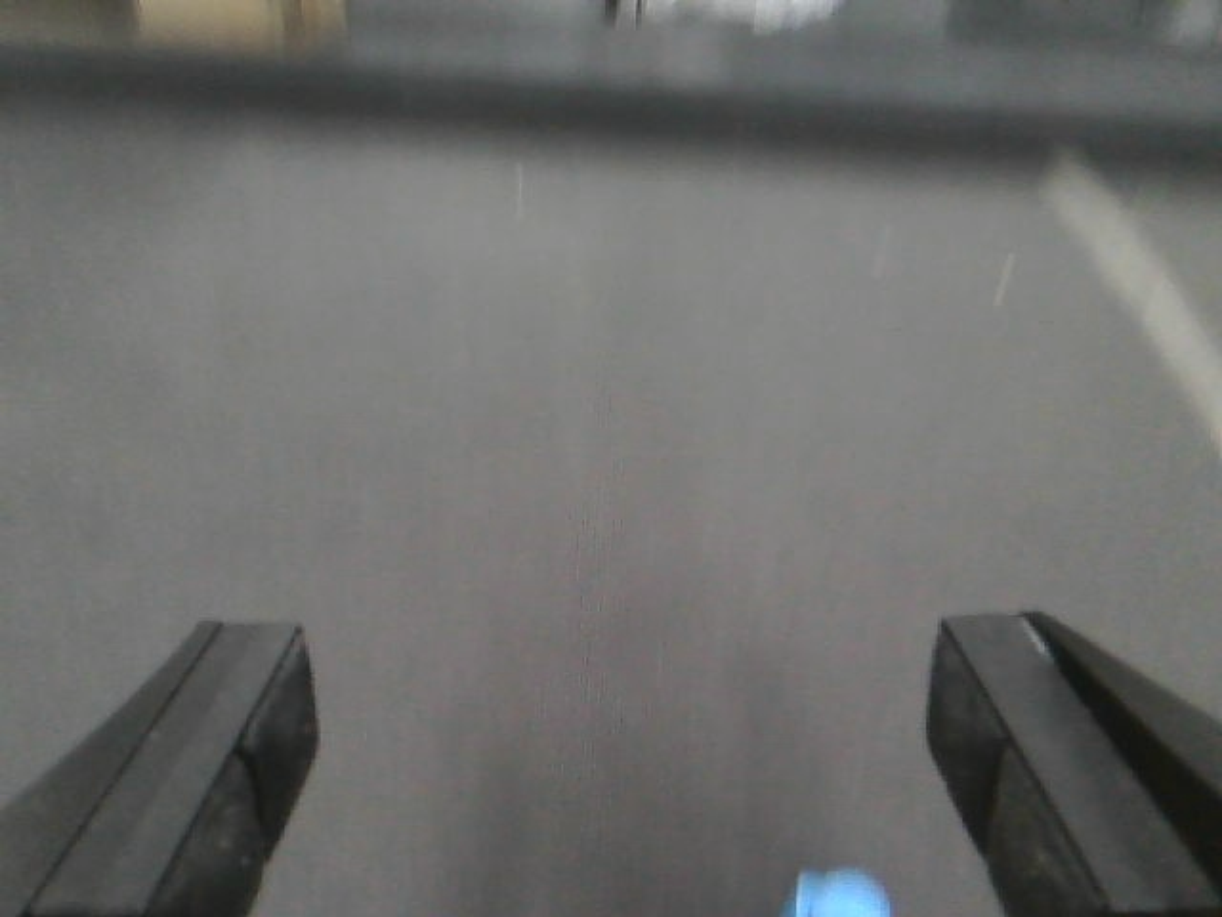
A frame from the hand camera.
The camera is 416 millimeters above the table.
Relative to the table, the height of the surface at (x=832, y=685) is 0 millimeters.
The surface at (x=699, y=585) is 0 millimeters above the table.
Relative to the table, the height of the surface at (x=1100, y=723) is 338 millimeters.
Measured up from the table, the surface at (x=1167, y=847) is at 344 millimeters.
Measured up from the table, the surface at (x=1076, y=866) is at 340 millimeters.
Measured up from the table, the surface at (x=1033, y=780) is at 337 millimeters.
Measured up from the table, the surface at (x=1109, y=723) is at 339 millimeters.
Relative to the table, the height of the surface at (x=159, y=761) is 335 millimeters.
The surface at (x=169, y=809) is 337 millimeters above the table.
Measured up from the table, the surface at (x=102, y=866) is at 340 millimeters.
